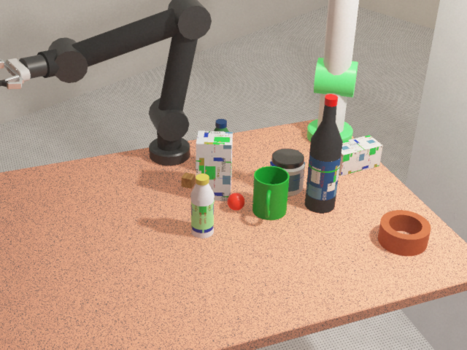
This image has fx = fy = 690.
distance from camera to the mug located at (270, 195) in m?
1.63 m
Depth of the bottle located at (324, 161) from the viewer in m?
1.64 m
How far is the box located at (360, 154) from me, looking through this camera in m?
1.86 m
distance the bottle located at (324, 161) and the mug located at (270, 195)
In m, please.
0.15 m
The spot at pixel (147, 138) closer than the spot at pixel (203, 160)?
nope
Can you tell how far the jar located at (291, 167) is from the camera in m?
1.73 m
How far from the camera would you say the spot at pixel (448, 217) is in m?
2.25 m
